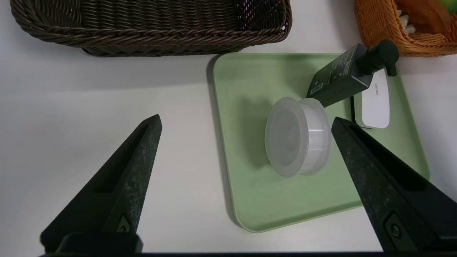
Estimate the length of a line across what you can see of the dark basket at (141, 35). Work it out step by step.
True span ~ 28.4 cm
Edge pixels: (21, 28), (290, 28)
Apparent span = 290 - 21 = 269 px
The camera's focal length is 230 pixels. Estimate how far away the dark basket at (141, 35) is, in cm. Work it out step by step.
Distance = focal length * true span / apparent span = 230 * 28.4 / 269 = 24.3 cm
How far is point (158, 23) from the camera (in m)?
0.35
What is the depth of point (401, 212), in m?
0.07
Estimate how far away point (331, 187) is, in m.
0.37
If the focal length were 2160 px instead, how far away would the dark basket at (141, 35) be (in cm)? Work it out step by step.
Distance = focal length * true span / apparent span = 2160 * 28.4 / 269 = 228.0 cm
